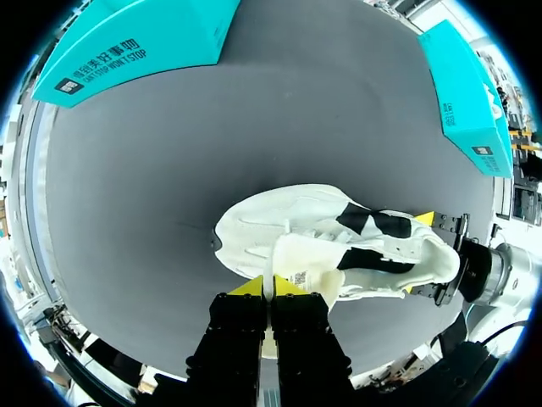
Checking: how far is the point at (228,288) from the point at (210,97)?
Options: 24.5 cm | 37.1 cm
24.5 cm
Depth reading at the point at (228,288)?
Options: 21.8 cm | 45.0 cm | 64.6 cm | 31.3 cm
21.8 cm
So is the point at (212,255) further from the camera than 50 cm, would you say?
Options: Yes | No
No
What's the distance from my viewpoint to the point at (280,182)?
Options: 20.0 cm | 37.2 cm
20.0 cm
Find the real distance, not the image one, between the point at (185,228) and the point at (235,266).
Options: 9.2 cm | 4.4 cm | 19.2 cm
9.2 cm
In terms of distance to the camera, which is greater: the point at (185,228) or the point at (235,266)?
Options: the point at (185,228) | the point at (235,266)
the point at (185,228)
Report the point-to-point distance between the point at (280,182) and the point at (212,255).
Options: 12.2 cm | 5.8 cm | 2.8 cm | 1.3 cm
12.2 cm
